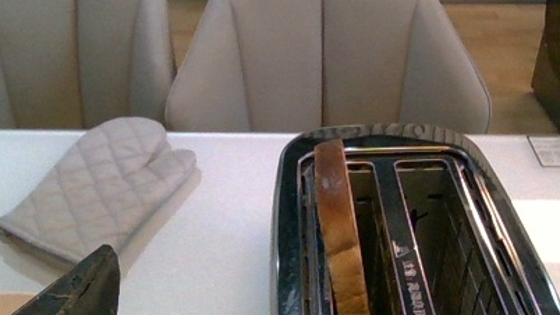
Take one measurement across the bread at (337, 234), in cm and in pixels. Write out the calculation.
True span ≈ 1.9 cm
Endpoints: (322, 237), (356, 232)
Apparent span = √((356 - 322)² + (237 - 232)²) = 34 px
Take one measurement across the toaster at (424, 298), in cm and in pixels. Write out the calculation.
True span ≈ 15.3 cm
Endpoints: (270, 298), (559, 298)
Apparent span = 559 - 270 = 289 px
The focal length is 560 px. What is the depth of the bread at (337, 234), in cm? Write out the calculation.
Distance = focal length · true span / apparent span = 560 · 1.9 / 34 = 31.3 cm
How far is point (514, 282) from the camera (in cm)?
30.6
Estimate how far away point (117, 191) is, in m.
0.626
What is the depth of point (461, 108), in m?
0.835
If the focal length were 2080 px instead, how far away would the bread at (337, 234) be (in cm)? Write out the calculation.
Distance = focal length · true span / apparent span = 2080 · 1.9 / 34 = 116.2 cm
